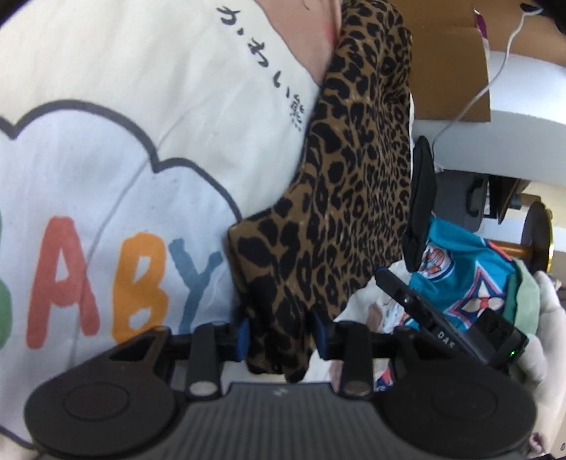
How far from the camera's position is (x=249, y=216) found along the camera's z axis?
0.135 m

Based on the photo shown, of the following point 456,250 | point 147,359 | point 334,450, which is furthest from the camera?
point 456,250

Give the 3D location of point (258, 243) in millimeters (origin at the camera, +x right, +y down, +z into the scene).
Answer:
(-9, -4, 125)

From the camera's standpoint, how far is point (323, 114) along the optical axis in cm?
16.2

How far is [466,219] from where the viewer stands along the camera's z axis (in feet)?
2.900

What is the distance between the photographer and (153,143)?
8.4 cm

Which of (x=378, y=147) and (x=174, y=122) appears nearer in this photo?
(x=174, y=122)

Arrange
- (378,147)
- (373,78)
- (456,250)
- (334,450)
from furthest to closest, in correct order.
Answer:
(456,250)
(378,147)
(373,78)
(334,450)

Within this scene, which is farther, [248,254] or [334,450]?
[248,254]

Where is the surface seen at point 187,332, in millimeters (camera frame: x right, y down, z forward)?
(-39, 35, 107)

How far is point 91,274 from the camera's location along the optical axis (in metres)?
0.070

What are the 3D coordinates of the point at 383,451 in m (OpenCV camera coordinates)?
(0.021, 0.039, 0.038)

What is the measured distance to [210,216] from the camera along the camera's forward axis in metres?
0.113

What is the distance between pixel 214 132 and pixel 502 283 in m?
0.727

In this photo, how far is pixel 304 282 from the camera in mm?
163

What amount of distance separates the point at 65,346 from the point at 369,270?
0.292 meters

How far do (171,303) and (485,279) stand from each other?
2.334ft

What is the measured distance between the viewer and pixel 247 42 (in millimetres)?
110

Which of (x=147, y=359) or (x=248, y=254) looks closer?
(x=147, y=359)

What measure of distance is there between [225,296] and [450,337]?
227 millimetres

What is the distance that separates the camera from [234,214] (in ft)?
0.415

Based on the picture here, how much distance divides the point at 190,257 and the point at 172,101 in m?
0.065
